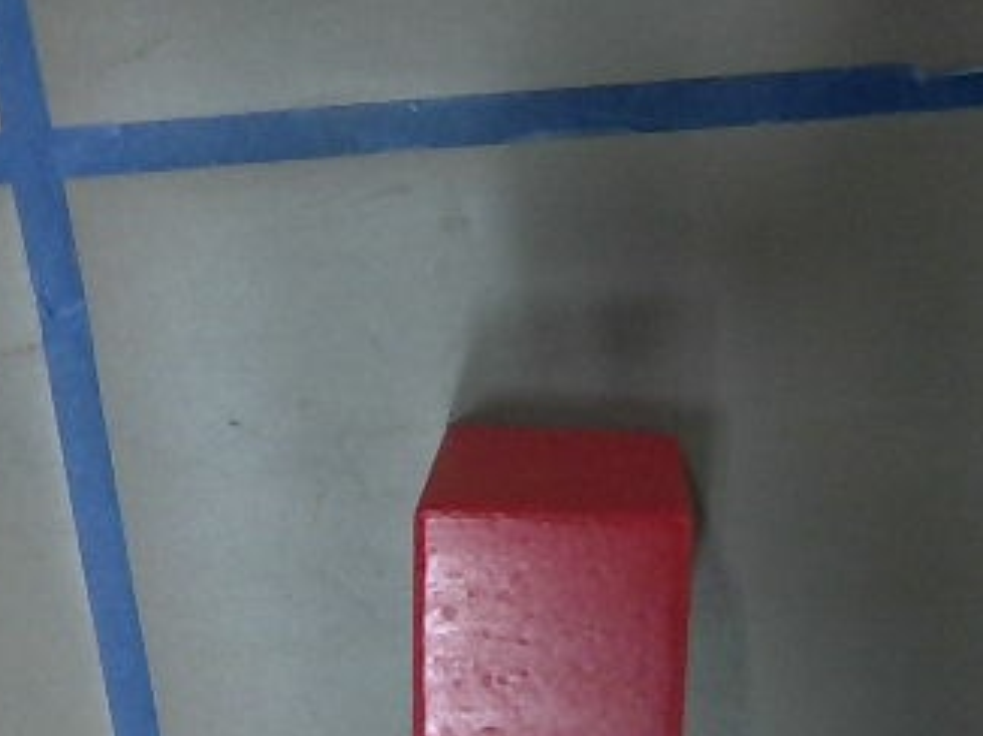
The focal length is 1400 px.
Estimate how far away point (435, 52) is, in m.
0.264
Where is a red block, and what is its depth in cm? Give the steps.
Pixel: (556, 631)
Endpoints: (414, 587), (692, 598)
Apparent span = sqrt((692 - 414)^2 + (598 - 587)^2) = 278 px
True span: about 4.8 cm
Depth = focal length * true span / apparent span = 1400 * 4.8 / 278 = 24.2 cm
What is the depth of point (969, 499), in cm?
28.9
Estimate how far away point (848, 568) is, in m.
0.293
